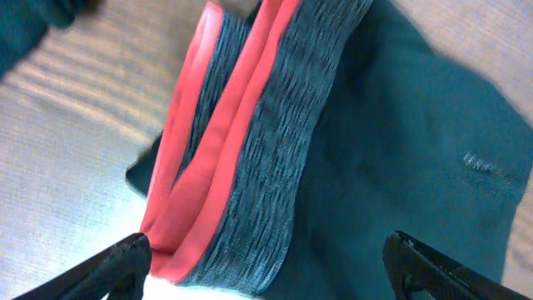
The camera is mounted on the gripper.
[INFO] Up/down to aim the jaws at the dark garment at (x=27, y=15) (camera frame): up
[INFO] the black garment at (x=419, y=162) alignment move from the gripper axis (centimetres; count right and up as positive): (11.9, -2.9)
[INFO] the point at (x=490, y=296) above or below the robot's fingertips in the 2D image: below
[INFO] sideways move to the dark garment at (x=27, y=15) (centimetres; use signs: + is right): -13.3
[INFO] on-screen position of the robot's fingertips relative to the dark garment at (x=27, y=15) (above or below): below
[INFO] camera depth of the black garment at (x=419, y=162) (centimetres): 21.1
